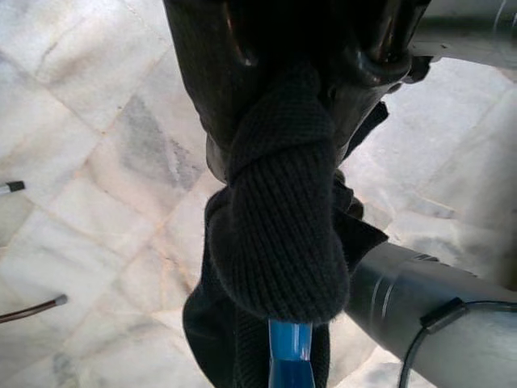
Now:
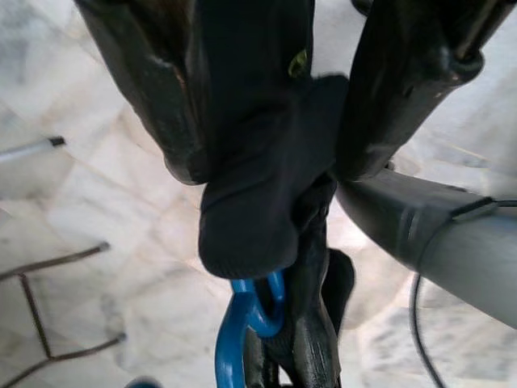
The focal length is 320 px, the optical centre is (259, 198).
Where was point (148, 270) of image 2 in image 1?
[109, 325]
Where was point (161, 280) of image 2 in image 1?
[123, 335]
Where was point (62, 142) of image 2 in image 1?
[22, 187]
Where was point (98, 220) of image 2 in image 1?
[57, 270]
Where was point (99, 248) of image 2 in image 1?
[56, 301]
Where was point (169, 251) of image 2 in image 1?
[133, 304]
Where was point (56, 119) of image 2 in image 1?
[17, 162]
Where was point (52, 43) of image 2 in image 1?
[19, 86]
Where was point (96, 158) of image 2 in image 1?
[58, 204]
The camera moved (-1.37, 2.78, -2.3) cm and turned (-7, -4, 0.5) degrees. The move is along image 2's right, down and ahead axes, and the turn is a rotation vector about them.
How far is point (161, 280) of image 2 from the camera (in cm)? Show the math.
Match in image 1: (123, 335)
Lens distortion: small
Corrected for the turn = (123, 335) rotated by (7, 4, -0.5) degrees = (155, 289)
Shift in y = 289 − 280 = 9 px, too small to triangulate
Depth ≈ 102.6 cm
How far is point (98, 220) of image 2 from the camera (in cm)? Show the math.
Match in image 1: (57, 270)
Lens distortion: small
Corrected for the turn = (57, 270) rotated by (7, 4, -0.5) degrees = (91, 229)
Shift in y = 229 − 220 = 9 px, too small to triangulate
Depth ≈ 93.3 cm
